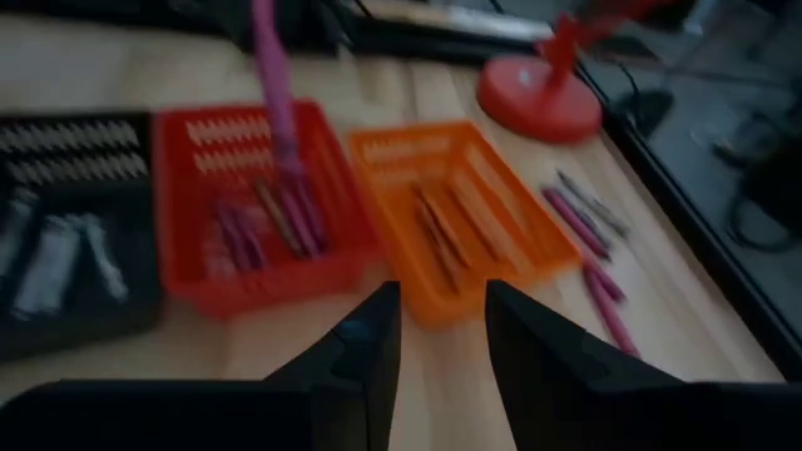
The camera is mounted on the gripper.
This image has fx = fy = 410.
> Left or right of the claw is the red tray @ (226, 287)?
Easy: left.
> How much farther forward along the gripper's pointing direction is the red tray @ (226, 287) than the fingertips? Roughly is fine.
9 cm or so.
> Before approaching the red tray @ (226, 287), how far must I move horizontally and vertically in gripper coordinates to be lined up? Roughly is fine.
Move 10 cm left and 4 cm down.
